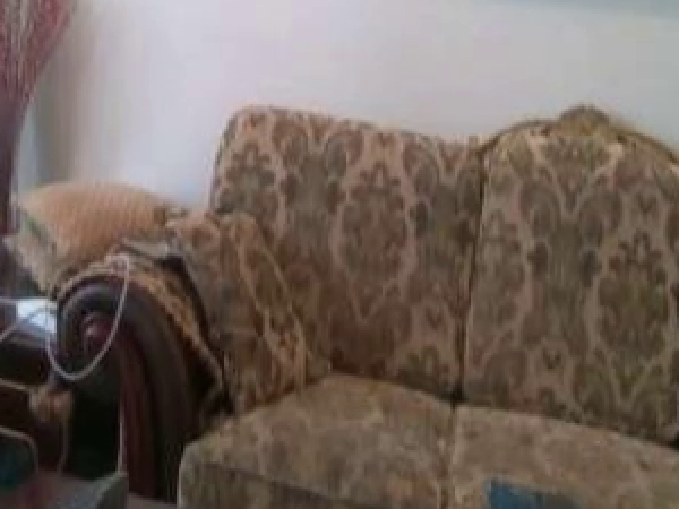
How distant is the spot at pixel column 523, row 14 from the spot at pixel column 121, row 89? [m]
1.31m
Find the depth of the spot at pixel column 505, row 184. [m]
2.01m
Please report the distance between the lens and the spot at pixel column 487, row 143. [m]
2.08m
